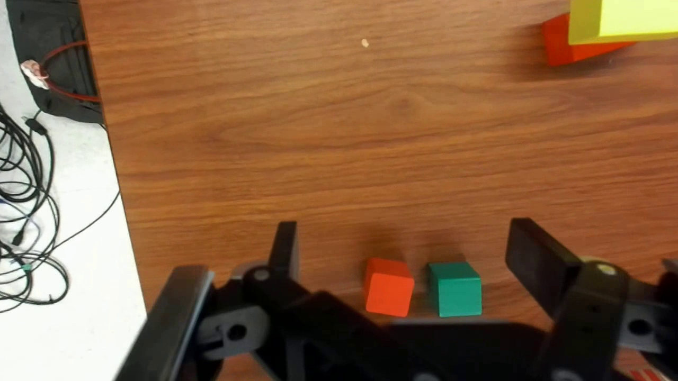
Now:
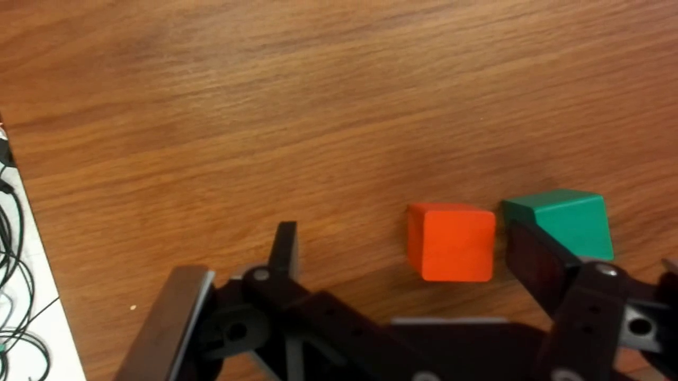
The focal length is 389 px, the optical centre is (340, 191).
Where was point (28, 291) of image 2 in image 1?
[54, 222]
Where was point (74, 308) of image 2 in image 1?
[149, 289]
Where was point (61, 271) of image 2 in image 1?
[143, 266]
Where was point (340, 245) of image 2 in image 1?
[321, 276]
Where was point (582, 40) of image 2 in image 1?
[495, 172]
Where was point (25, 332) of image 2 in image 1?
[49, 257]
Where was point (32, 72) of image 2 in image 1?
[139, 142]
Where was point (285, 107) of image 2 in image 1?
[298, 187]
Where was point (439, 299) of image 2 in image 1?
[379, 317]
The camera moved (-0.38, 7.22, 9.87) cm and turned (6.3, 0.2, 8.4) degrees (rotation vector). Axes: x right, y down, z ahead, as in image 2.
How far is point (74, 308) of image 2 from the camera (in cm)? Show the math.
Match in image 1: (149, 289)
Lens distortion: small
With the camera's turn undone = (149, 289) rotated by (-6.3, -0.2, -8.4) degrees = (160, 365)
Parallax in x = 160 - 74 = 86 px
Pixels from centre = 160 - 340 = -180 px
Depth = (focal length * move right - pixels from centre * move ahead) / parallax = (389 * (-0.38) - (-180) * 9.87) / 86 = (-147.82 - (-1776.6)) / 86 = 1628.78 / 86 = 18.9 cm
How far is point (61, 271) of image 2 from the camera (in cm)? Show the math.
Match in image 1: (143, 266)
Lens distortion: small
With the camera's turn undone = (143, 266) rotated by (-6.3, -0.2, -8.4) degrees = (152, 341)
Parallax in x = 152 - 61 = 91 px
Pixels from centre = 152 - 340 = -188 px
Depth = (focal length * move right - pixels from centre * move ahead) / parallax = (389 * (-0.38) - (-188) * 9.87) / 91 = (-147.82 - (-1855.56)) / 91 = 1707.74 / 91 = 18.8 cm
